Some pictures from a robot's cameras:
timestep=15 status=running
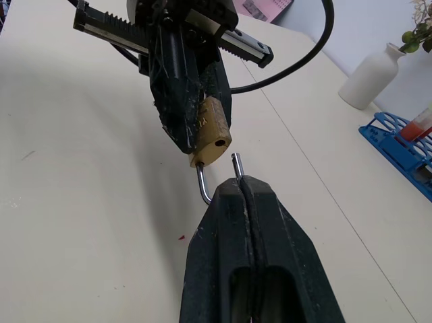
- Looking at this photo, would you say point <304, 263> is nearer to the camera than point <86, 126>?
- Yep
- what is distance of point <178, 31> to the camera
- Around 136mm.
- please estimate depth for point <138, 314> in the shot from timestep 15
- Roughly 184mm.
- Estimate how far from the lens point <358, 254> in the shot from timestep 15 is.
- Depth: 323mm.
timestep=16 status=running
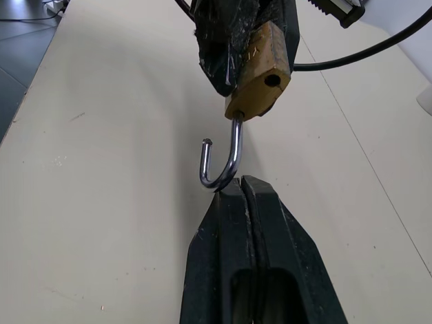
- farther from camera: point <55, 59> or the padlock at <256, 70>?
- I'd go with point <55, 59>.
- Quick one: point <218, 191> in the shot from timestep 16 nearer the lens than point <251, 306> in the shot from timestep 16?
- Nope
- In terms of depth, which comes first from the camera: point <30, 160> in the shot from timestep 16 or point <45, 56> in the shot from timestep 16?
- point <30, 160> in the shot from timestep 16
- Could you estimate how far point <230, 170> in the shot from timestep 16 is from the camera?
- That's 84mm.
